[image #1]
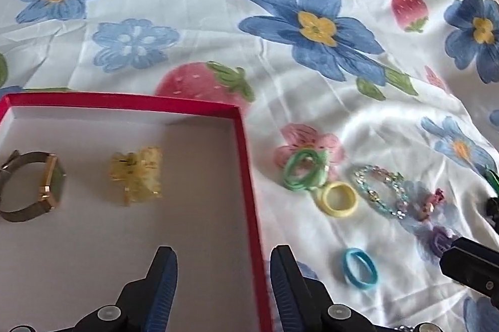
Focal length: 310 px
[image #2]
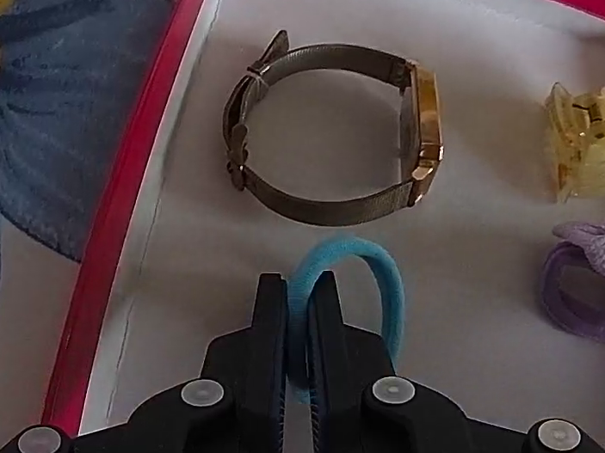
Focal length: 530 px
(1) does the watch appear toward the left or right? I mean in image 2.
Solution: Right.
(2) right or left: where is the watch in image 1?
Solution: Left.
